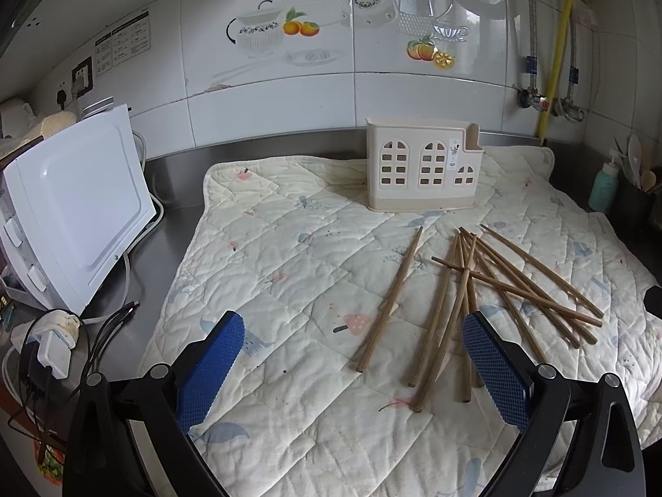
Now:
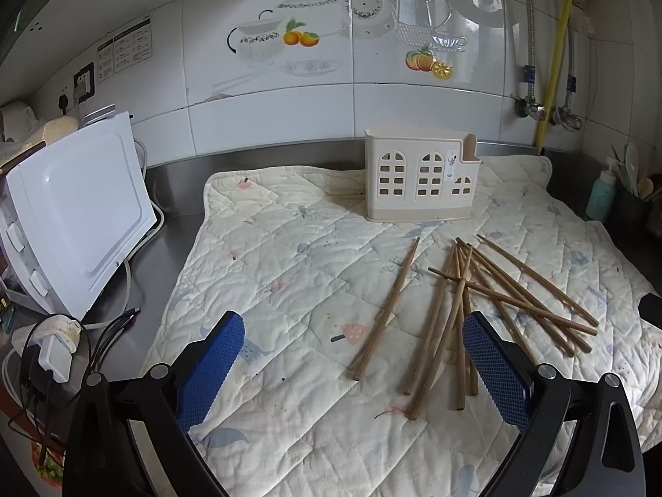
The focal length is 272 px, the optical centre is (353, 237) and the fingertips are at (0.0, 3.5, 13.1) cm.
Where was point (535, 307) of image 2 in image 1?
[540, 297]
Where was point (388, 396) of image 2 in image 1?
[392, 388]
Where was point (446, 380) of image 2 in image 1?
[451, 371]
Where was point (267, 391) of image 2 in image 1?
[268, 384]
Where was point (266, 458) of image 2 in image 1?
[267, 454]
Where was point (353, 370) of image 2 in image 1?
[356, 362]
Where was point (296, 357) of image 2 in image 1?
[298, 349]
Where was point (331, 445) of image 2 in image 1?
[334, 439]
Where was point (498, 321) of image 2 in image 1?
[503, 312]
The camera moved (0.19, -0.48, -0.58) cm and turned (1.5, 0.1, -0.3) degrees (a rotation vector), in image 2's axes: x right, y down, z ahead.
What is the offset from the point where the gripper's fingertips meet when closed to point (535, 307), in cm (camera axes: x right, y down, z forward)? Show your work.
Same point in image 1: (540, 297)
Lens distortion: too large to triangulate
Depth ~ 26.2 cm
Right of the camera ~ 21.5 cm
Down from the camera ~ 8.3 cm
From the fingertips = (right, down, depth) - fingertips = (21.5, 8.3, 26.2) - (0.0, 3.5, 13.1) = (21.5, 4.8, 13.1) cm
Would closing now pinch that exact spot? no
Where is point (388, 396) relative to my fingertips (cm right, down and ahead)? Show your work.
Same point in image 1: (392, 388)
Lens distortion: too large to triangulate
Depth ~ 20.1 cm
Right of the camera ~ 2.9 cm
Down from the camera ~ 13.5 cm
From the fingertips = (right, down, depth) - fingertips = (2.9, 13.5, 20.1) - (0.0, 3.5, 13.1) = (2.9, 10.0, 7.0) cm
Would closing now pinch that exact spot? no
